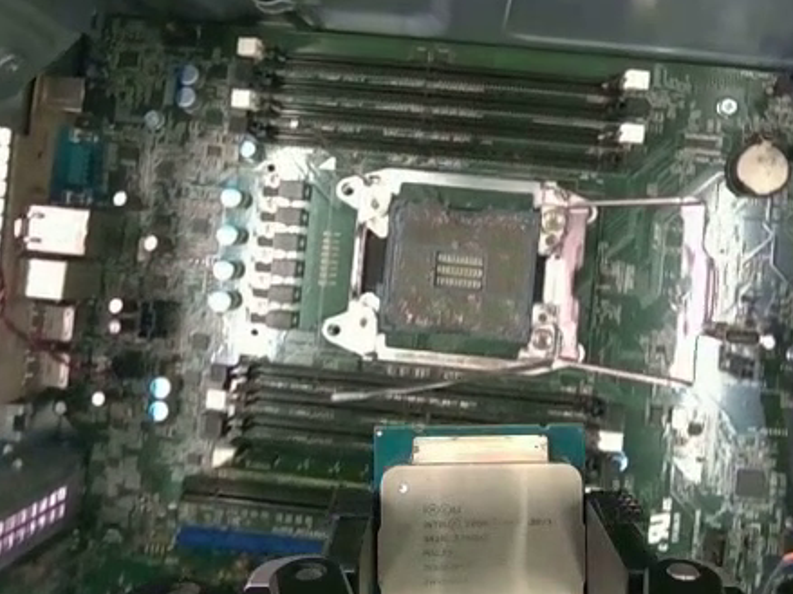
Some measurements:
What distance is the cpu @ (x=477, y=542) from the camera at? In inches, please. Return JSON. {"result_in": 5.6}
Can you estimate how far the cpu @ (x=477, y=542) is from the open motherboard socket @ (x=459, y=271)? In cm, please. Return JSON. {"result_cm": 14.6}
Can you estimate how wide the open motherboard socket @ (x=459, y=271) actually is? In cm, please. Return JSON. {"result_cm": 8.6}
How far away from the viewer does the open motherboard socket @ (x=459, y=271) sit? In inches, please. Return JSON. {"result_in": 11.0}
